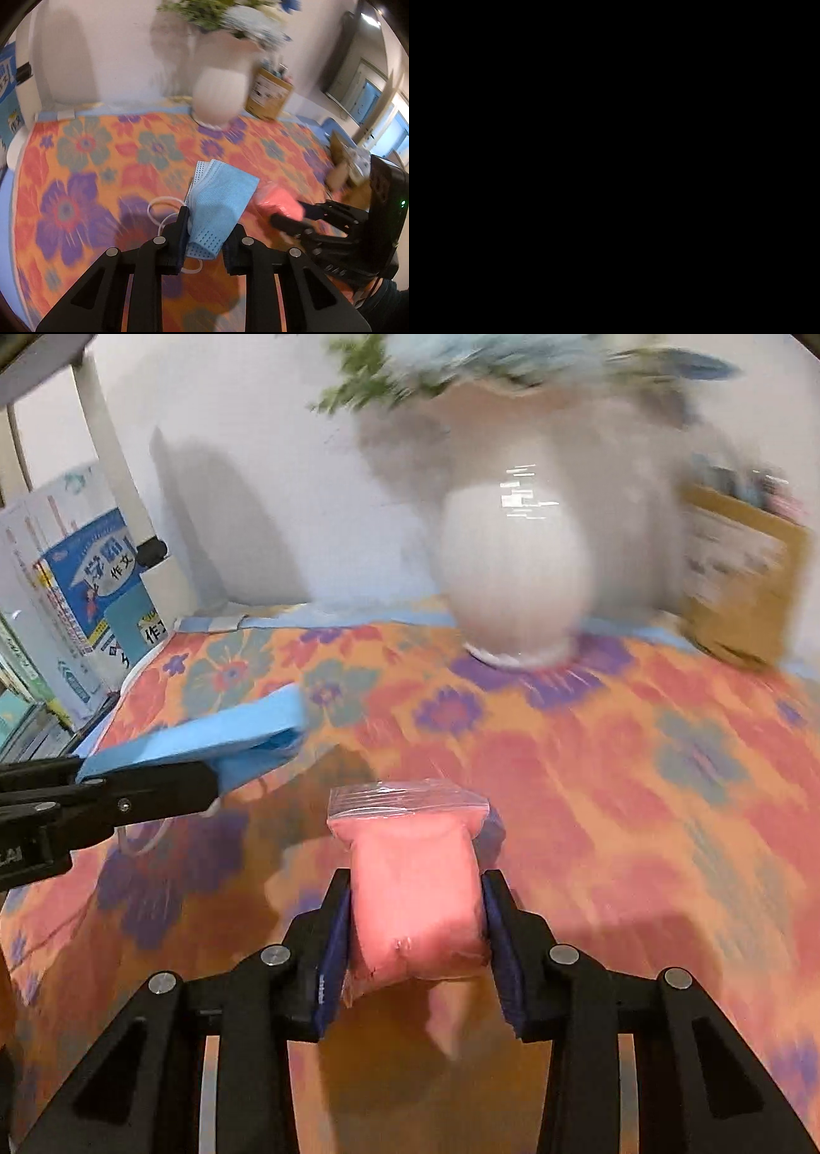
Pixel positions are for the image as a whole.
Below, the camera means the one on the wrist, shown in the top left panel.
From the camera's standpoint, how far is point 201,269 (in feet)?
0.441

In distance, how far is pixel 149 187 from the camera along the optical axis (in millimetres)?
175

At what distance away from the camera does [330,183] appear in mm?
265

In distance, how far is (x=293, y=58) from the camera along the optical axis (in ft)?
1.004

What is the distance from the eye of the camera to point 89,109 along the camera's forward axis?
215 millimetres

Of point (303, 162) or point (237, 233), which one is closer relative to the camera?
point (237, 233)

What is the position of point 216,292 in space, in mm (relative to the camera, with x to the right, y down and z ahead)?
(14, 121, 122)

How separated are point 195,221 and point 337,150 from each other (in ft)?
1.580

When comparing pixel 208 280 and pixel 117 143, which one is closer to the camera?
pixel 208 280

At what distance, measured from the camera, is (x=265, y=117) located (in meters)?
0.355

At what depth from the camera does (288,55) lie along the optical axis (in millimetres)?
297

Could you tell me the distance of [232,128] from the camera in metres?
0.295

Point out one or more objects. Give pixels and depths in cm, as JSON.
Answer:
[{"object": "blue face mask", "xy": [220, 199], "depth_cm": 10.3}, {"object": "cardboard box", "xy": [269, 97], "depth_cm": 31.8}, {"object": "flowered tablecloth", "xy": [84, 163], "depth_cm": 16.2}]

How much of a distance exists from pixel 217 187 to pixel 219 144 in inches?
6.02

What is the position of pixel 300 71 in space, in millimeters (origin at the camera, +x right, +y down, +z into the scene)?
(311, -313, 352)

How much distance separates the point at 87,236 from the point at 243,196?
6.02 inches

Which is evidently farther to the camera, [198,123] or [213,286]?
[198,123]

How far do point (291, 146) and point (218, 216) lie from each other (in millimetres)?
322
